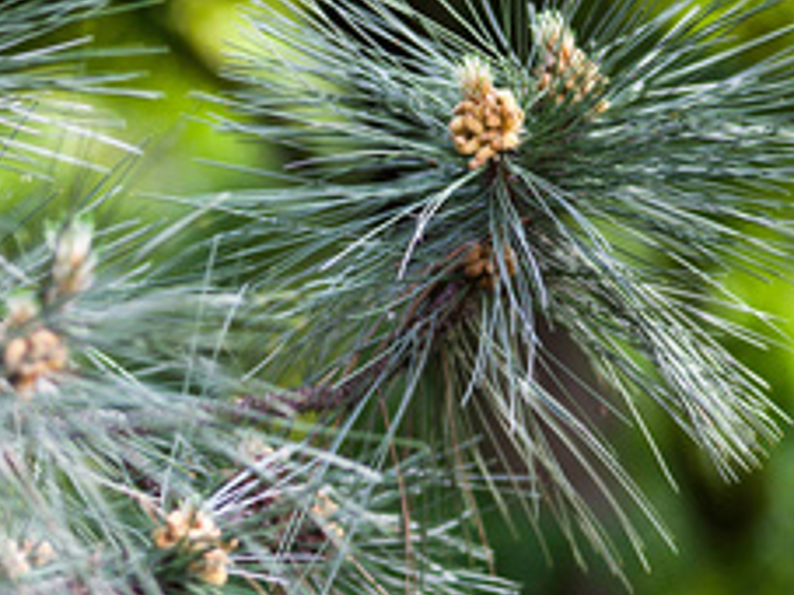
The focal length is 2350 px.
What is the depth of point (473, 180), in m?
0.656
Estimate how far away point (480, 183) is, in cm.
65.4
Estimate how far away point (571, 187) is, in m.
0.649
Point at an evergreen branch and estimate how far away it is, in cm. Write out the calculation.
Location: (379, 365)
Edges: (239, 414), (470, 299)
Apparent span = sqrt((470 - 239)**2 + (414 - 299)**2) = 258 px
Actual span ~ 7.3 cm
Distance from the camera = focal length * actual span / apparent span = 2350 * 7.3 / 258 = 66.5 cm
